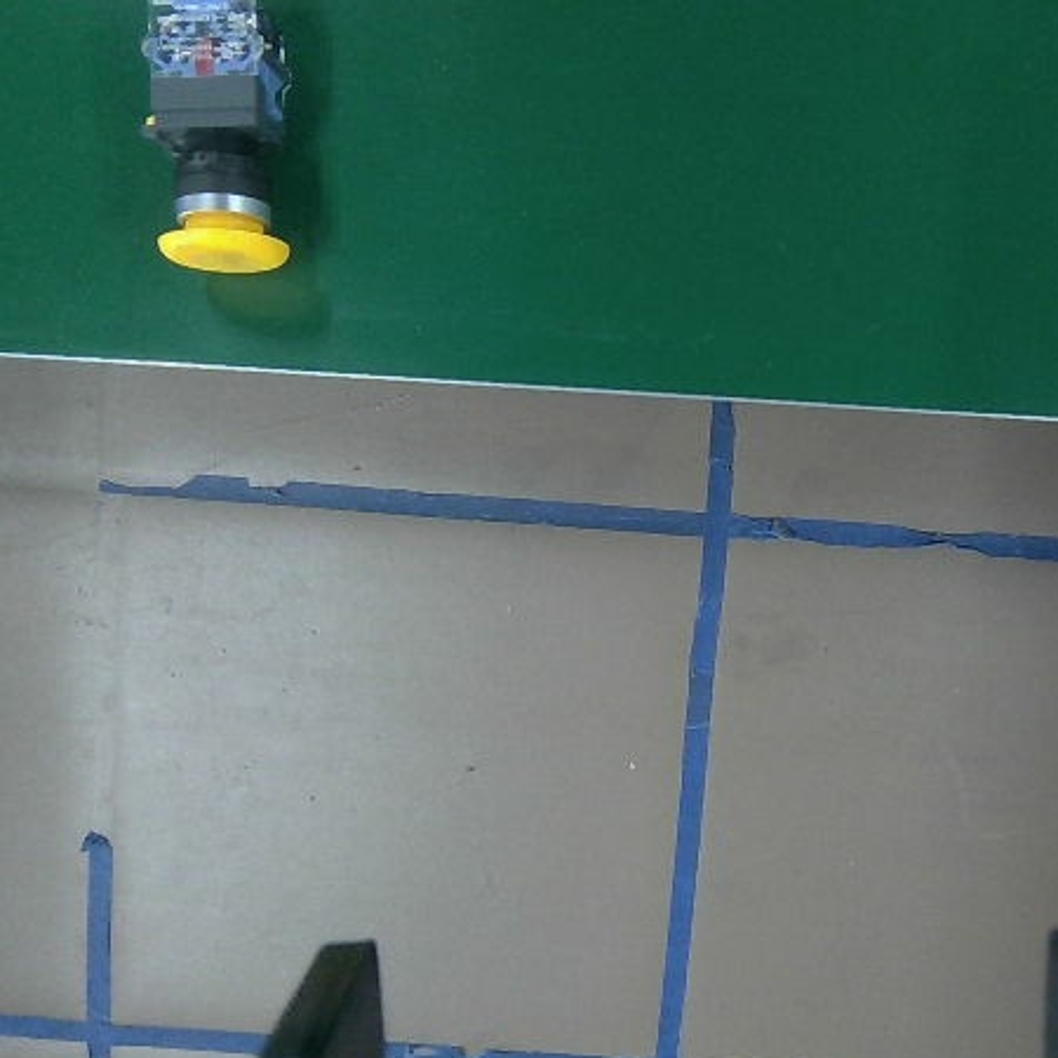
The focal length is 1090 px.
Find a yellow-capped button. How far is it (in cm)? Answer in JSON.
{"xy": [215, 240], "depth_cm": 33.9}
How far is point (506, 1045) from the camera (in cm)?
47.3
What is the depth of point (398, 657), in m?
0.451
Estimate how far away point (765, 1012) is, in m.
0.472
